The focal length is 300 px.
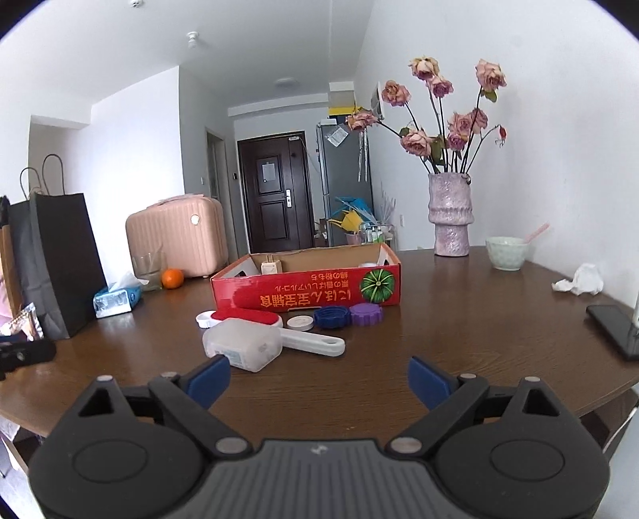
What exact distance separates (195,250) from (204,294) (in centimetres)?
19.4

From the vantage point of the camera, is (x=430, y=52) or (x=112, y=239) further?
(x=112, y=239)

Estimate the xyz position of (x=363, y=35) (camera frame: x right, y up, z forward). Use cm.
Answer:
(41.3, 243.4, 205.7)

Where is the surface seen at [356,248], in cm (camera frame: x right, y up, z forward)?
(8.3, 9.3, 68.6)

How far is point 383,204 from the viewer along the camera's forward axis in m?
2.71

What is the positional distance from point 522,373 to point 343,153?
3.23 m

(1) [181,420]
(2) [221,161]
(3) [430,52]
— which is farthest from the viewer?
(2) [221,161]

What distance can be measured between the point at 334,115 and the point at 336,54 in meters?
0.78

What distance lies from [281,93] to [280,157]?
1148 mm

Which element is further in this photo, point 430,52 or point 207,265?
point 430,52

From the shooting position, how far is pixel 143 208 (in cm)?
272.4

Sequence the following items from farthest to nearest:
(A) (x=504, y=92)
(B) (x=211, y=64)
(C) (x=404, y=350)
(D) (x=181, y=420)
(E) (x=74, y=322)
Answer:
(B) (x=211, y=64) → (A) (x=504, y=92) → (E) (x=74, y=322) → (C) (x=404, y=350) → (D) (x=181, y=420)

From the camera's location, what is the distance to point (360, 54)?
2429 millimetres

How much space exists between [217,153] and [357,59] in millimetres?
2412

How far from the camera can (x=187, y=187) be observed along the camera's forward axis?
2792 millimetres

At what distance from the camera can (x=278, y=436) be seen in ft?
0.75

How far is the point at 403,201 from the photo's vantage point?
6.584 ft

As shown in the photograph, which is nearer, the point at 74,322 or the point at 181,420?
the point at 181,420

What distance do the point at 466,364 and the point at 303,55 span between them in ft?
11.84

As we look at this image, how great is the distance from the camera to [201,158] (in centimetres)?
316.6

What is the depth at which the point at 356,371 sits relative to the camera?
0.32m

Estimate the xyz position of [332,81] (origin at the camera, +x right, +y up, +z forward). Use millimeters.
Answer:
(164, 2787, 3299)

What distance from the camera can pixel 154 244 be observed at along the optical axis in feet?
2.55
